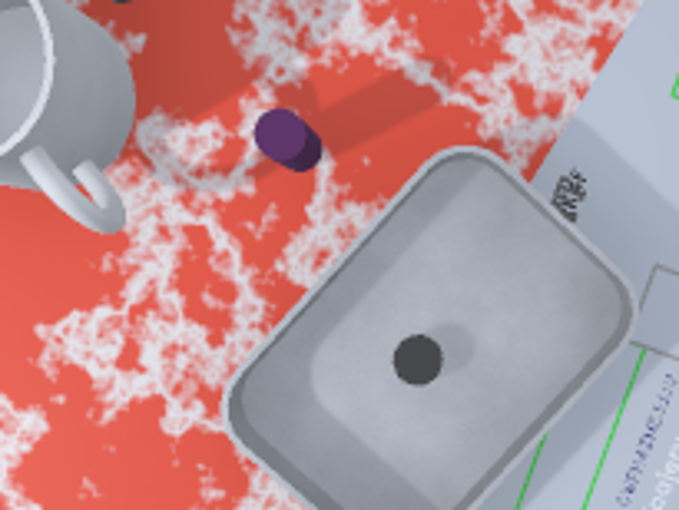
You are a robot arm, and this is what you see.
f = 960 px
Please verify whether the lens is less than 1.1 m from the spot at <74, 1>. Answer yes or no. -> Yes
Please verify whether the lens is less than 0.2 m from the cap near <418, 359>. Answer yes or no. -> No
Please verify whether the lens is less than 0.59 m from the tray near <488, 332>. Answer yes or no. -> Yes
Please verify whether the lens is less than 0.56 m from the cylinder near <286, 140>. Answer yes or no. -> Yes
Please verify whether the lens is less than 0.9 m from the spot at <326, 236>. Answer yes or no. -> Yes
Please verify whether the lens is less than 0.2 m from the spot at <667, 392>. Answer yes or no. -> No
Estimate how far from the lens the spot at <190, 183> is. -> The distance from the camera to the spot at <190, 183> is 0.475 m.
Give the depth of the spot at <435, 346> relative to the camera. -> The camera is separated from the spot at <435, 346> by 0.445 m.
